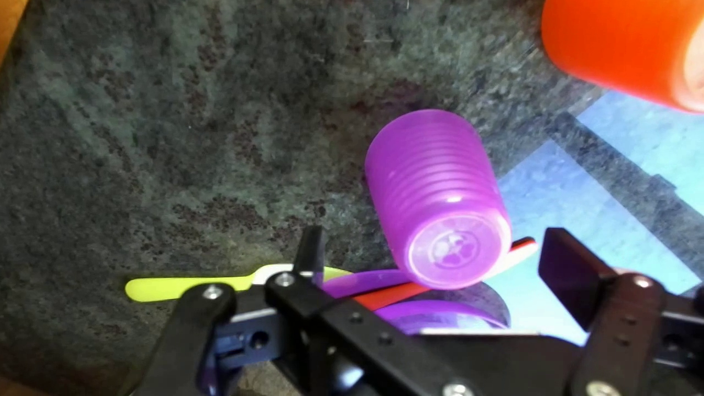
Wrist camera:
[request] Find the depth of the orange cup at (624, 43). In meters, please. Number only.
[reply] 0.16
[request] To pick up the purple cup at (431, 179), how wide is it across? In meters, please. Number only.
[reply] 0.06
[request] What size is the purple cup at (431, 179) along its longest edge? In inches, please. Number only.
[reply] 4
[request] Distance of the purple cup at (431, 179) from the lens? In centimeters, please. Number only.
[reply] 19
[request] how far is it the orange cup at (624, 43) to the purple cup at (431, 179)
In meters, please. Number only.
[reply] 0.09
